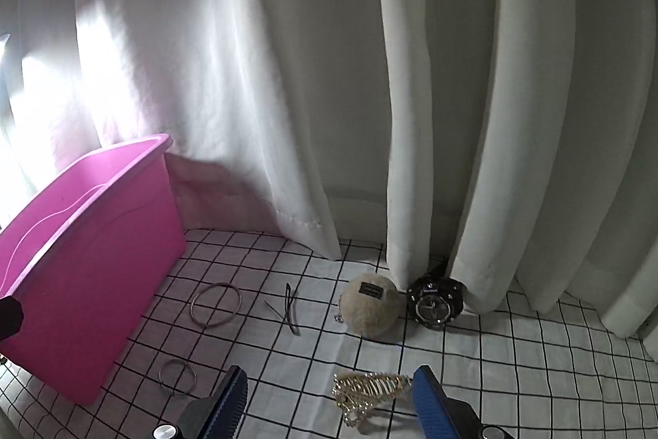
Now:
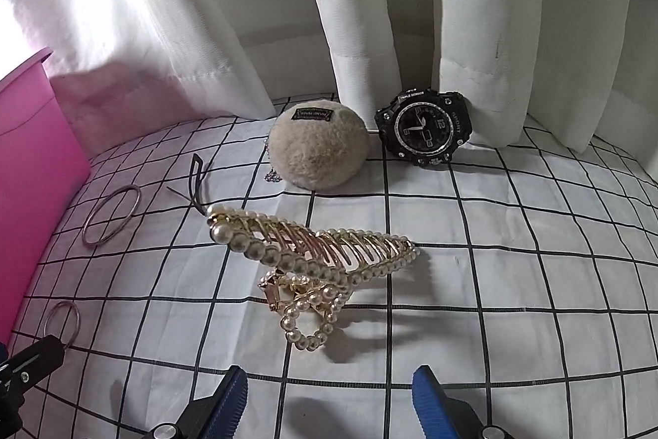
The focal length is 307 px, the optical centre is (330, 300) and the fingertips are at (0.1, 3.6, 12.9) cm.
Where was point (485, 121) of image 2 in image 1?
[475, 299]
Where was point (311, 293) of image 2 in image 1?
[360, 405]
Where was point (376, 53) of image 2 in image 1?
[417, 249]
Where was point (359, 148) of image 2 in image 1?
[393, 316]
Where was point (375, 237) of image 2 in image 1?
[391, 377]
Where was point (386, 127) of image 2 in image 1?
[411, 303]
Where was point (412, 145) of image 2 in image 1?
[424, 316]
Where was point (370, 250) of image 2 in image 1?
[388, 384]
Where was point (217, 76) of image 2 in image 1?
[308, 227]
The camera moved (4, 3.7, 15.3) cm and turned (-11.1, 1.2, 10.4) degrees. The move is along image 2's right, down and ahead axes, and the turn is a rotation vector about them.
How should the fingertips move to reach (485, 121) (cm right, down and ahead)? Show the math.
In image 1: (475, 299)
Lens distortion: too large to triangulate
Depth: about 17.7 cm
Right of the camera: about 11.5 cm
Down from the camera: about -13.3 cm
Offset = (right, down, depth) - fingertips = (11.5, -13.3, 17.7) - (0.1, 3.6, 12.9) = (11.4, -16.9, 4.8) cm
Between the fingers? no
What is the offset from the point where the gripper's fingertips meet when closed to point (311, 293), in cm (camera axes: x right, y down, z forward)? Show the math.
In image 1: (360, 405)
Lens distortion: small
With the camera's turn undone = (360, 405) rotated by (11.1, -1.2, -10.4) degrees = (365, 336)
Parallax in x = 365 - 311 = 54 px
Pixels from centre = 365 - 330 = 35 px
Depth = (focal length * move right - pixels from centre * move ahead) / parallax = (307 * 4 - 35 * 15.3) / 54 = (1228 - 535.5) / 54 = 692.5 / 54 = 12.8 cm
Right of the camera = (x - centre x) * depth / focal length = (311 - 330) * 12.8 / 307 = -0.8 cm
Down from the camera = (y - centre y) * depth / focal length = (293 - 300) * 12.8 / 307 = -0.3 cm
Offset = (right, down, depth) - fingertips = (-0.8, -0.3, 12.8) - (0.1, 3.6, 12.9) = (-0.9, -3.9, -0.1) cm
Between the fingers? no
